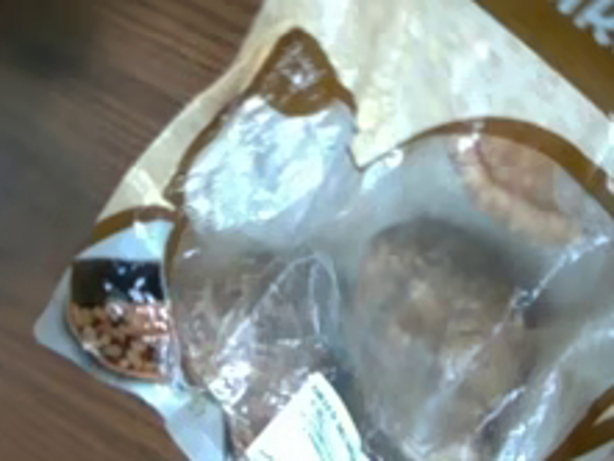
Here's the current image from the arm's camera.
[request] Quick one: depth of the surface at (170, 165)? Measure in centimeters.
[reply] Approximately 23.7 cm
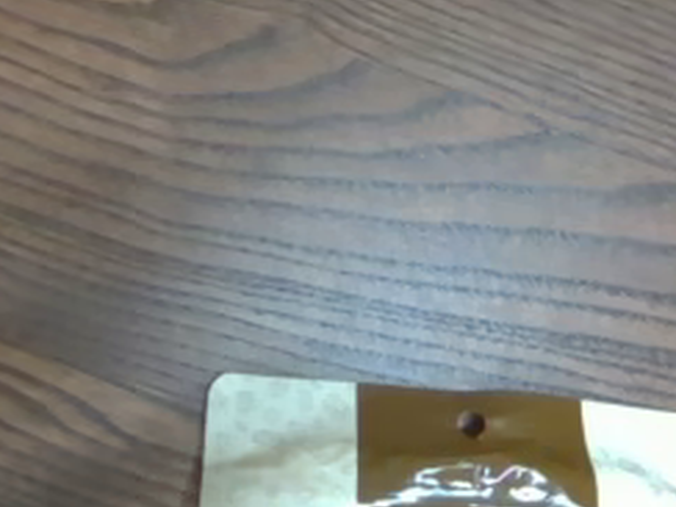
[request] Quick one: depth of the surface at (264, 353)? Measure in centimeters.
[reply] Approximately 27.2 cm
